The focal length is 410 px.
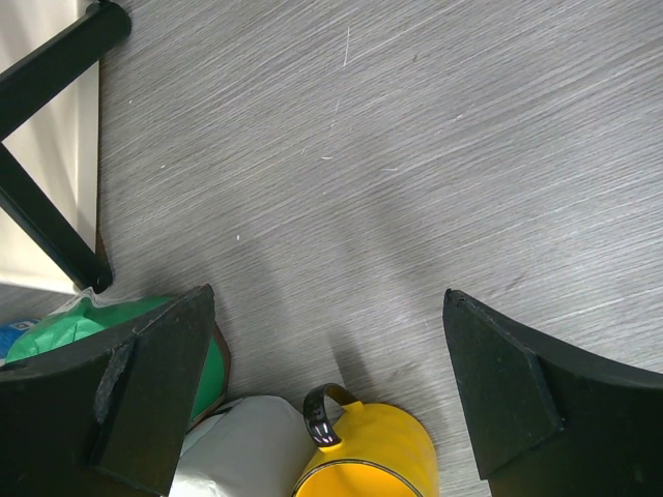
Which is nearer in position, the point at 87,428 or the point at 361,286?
the point at 87,428

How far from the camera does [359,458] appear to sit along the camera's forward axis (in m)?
0.223

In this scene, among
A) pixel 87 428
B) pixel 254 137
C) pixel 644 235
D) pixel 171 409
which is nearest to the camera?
pixel 87 428

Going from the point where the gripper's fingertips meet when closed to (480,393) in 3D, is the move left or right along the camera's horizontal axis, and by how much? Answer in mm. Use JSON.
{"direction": "right", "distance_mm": 44}

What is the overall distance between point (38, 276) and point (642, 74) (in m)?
0.474

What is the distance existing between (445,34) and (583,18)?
0.083 metres

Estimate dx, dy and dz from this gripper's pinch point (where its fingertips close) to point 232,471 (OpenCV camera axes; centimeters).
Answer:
(-5.3, 10.7, 7.5)

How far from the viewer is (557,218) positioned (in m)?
0.264

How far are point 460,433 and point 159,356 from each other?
254 mm

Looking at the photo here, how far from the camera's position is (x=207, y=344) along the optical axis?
0.474ft

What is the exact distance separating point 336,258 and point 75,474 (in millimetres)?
238

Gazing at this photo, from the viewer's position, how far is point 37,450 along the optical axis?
0.210 ft

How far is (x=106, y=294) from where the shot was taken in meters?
0.362

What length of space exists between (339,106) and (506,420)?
0.819 ft

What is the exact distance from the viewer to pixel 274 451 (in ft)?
0.825

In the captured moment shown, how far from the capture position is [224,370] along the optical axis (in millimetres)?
324

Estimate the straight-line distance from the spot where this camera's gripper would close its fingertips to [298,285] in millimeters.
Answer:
166

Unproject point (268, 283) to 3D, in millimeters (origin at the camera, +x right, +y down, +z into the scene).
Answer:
(-51, 28, 320)

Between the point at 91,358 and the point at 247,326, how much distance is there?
254 mm

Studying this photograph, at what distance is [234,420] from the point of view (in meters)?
0.272

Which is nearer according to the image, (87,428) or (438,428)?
(87,428)

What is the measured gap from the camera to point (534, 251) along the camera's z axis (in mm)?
269

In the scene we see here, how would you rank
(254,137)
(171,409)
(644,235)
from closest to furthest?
(171,409) → (644,235) → (254,137)

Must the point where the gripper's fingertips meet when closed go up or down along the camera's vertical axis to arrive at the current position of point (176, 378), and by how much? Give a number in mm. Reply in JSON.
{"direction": "down", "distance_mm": 19}

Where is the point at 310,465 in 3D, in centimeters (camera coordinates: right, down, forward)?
(-1.4, 13.0, 24.1)

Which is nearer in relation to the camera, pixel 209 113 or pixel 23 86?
pixel 23 86

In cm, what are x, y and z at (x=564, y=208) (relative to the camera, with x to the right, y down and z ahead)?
(15.1, -2.6, 26.3)
